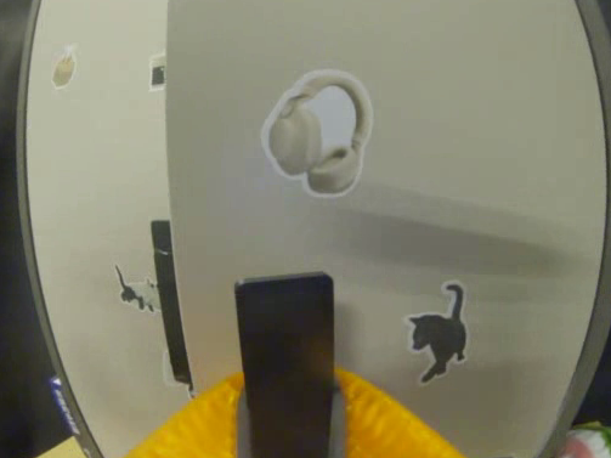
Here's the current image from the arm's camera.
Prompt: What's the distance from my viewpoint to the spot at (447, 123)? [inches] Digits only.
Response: 5.3

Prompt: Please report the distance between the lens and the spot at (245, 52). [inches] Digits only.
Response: 5.2

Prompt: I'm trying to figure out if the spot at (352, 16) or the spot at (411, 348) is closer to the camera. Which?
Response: spot at (352, 16)

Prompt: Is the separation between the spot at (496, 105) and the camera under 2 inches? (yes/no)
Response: No

